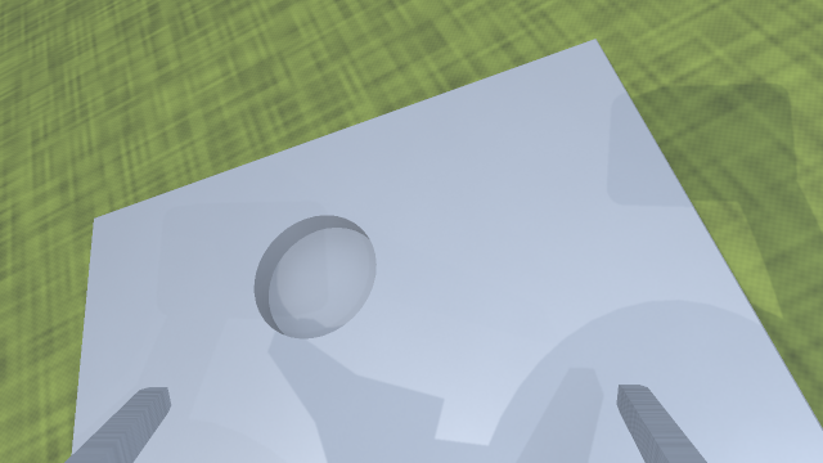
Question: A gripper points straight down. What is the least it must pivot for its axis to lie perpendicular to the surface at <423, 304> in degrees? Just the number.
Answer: 0

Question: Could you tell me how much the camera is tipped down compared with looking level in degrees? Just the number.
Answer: 60

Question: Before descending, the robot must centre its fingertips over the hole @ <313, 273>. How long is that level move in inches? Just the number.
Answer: 1.9

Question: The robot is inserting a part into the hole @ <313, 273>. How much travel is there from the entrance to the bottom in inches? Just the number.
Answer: 0.3

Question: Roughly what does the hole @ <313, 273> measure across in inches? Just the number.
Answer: 1.5

